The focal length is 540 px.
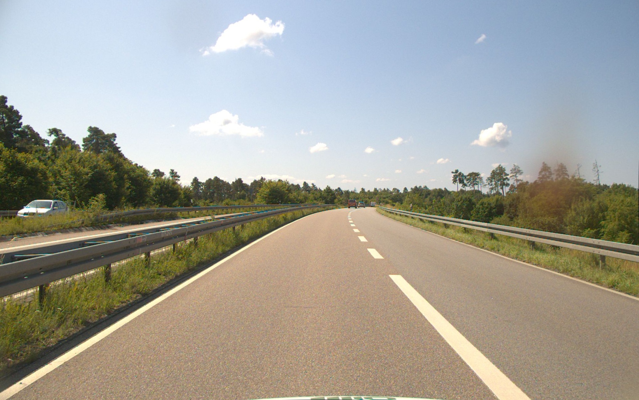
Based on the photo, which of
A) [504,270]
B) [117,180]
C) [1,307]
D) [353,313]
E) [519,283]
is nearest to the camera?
[1,307]

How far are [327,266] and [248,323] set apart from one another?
231 inches

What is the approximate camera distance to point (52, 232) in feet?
64.7

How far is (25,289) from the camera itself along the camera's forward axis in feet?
18.0

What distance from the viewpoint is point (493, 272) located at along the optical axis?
1194 centimetres

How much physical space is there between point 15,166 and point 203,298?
4424 centimetres

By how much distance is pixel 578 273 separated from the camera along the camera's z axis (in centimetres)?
1155

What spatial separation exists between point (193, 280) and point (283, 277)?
1.72 m

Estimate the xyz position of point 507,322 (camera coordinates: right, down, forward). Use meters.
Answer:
(2.36, 1.55, 6.94)

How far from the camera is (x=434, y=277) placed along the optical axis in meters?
10.8

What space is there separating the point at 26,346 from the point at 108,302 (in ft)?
6.72

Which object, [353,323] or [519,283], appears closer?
[353,323]

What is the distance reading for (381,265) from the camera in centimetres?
1267

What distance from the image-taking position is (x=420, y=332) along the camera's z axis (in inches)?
250

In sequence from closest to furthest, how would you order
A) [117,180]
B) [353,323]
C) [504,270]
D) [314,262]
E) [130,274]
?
[353,323] → [130,274] → [504,270] → [314,262] → [117,180]

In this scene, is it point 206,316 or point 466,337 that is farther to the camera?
point 206,316

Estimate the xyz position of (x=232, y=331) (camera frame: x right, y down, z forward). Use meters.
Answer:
(-1.06, 1.48, 6.21)

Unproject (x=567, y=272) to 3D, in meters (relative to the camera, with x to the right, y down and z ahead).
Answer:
(5.42, 1.61, 11.98)

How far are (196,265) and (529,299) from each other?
689 centimetres

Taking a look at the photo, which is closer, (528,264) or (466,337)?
(466,337)

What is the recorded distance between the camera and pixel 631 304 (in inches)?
327

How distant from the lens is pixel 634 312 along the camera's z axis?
772 centimetres

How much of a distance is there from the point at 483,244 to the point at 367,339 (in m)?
13.7
